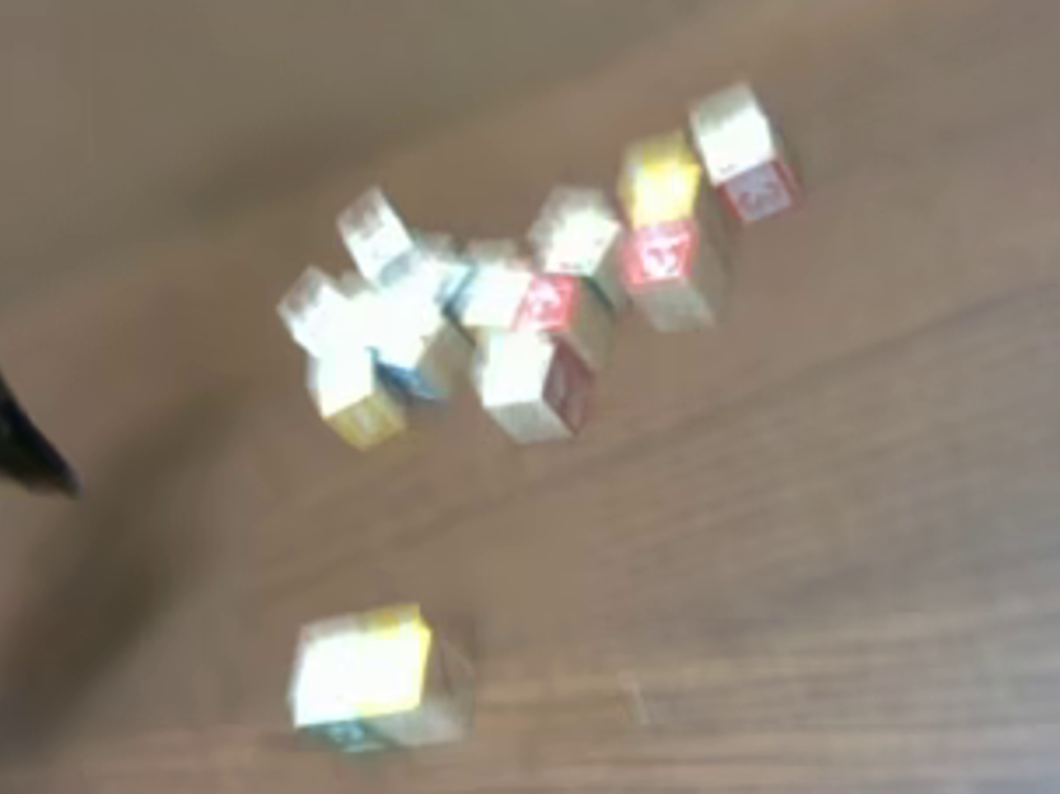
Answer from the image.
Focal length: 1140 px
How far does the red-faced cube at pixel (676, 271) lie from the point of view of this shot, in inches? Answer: Estimated at 17.9 in.
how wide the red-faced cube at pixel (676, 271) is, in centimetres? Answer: roughly 4.2 cm
